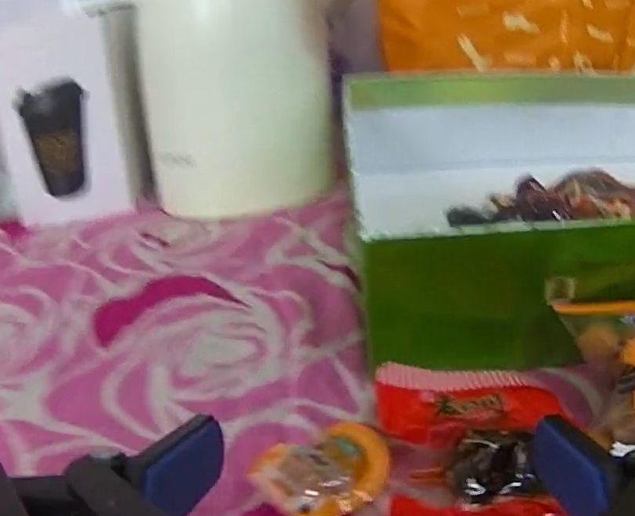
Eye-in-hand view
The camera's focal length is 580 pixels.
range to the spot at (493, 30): 369 millimeters
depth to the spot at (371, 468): 171 millimeters
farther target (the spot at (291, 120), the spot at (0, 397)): The spot at (291, 120)
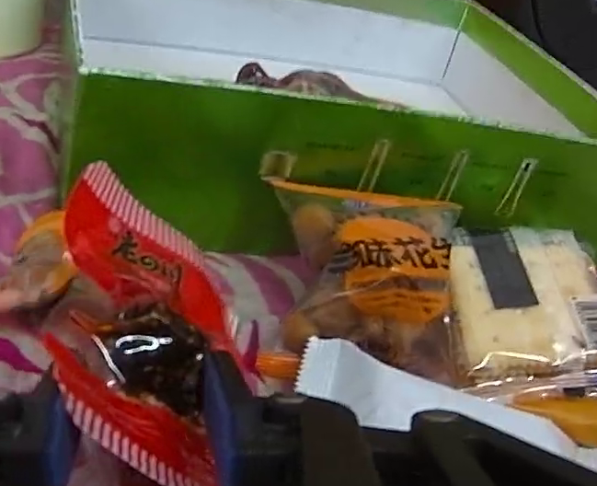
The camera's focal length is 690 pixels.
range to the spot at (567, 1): 443 millimeters
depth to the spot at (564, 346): 213 millimeters
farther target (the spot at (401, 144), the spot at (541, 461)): The spot at (401, 144)
